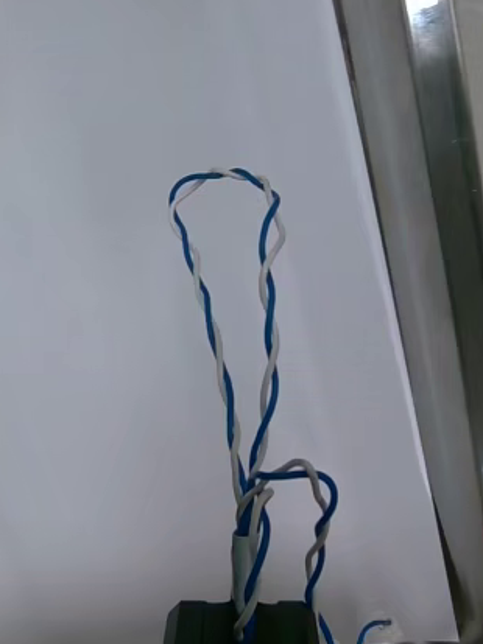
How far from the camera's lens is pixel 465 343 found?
0.155 m

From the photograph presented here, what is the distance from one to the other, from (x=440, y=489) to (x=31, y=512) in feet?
0.439

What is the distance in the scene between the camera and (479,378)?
0.514ft

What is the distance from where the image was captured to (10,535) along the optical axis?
0.210 m

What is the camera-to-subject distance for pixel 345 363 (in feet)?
0.616

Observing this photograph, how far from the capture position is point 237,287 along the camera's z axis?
18.5 cm

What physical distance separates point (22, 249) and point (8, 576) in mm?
115

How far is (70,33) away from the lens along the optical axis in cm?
17.3

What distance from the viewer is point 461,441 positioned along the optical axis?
0.168 metres

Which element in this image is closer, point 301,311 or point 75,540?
point 301,311

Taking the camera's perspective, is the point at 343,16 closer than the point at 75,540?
Yes

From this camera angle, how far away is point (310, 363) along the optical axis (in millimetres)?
189

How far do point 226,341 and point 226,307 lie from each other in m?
0.011

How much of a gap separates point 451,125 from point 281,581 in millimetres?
151

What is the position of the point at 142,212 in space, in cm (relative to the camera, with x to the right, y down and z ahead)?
(-2.9, -3.3, 18.3)

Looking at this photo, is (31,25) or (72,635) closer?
(31,25)

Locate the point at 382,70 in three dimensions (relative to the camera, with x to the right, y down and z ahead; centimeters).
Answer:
(3.6, -6.5, 15.8)

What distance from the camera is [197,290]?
0.607ft

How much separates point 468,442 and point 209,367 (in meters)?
0.078

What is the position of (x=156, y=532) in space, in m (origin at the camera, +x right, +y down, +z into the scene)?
(-0.028, 0.070, 0.205)

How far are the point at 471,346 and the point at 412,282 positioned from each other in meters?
0.027
